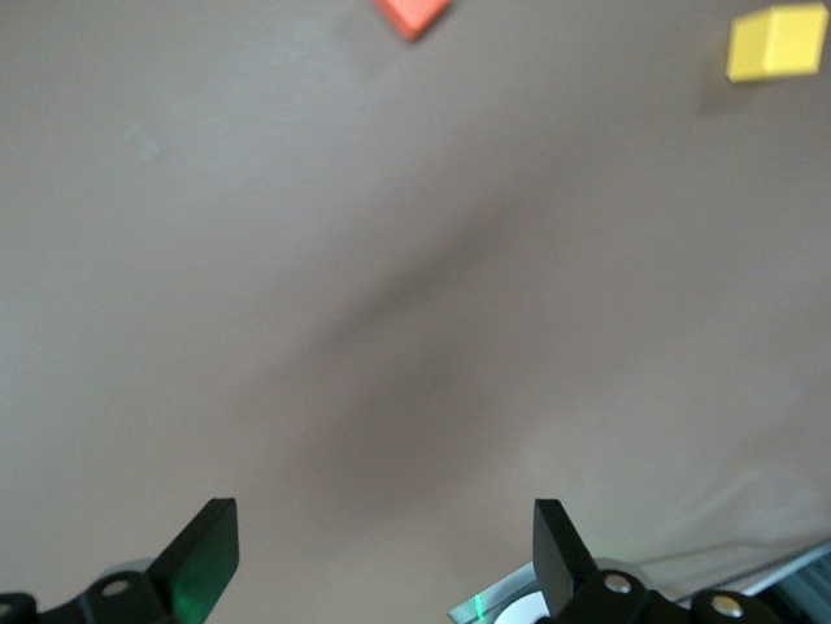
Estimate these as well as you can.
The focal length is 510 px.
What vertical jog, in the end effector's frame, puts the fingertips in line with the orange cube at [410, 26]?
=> The gripper should go 27.1 centimeters up.
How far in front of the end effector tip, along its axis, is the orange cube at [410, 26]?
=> I'd say 25.5 centimeters.
